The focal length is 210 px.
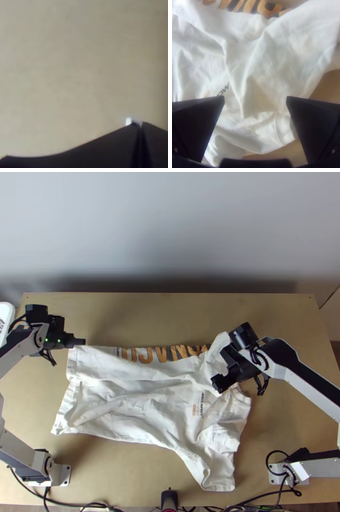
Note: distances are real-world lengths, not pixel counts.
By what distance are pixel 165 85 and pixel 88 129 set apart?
0.072m

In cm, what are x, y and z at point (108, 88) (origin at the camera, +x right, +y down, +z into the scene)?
(2.0, 0.4, 16.9)

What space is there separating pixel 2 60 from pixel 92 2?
0.345ft

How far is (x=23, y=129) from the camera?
16.9 cm

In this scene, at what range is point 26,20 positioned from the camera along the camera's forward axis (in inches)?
7.95

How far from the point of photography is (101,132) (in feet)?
0.521

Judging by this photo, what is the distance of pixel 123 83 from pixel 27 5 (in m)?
0.132

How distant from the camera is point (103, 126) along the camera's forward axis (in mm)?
160

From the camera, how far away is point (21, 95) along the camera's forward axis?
17.8 centimetres

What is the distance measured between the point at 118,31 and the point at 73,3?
0.056 metres

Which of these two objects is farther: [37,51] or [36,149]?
[37,51]

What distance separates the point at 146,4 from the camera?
18.8cm

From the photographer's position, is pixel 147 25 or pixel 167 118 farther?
pixel 147 25

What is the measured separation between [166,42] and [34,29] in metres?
0.126

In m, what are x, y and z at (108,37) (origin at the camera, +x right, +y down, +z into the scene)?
(0.021, -0.042, 0.183)

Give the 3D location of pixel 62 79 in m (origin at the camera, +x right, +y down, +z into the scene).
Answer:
(-0.018, -0.004, 0.177)

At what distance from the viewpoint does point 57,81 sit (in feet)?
0.581

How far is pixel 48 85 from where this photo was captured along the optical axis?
0.177 m

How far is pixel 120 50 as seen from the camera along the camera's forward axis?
17.7 centimetres

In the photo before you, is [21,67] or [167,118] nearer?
[167,118]

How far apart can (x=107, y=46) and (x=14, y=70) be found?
0.289 feet
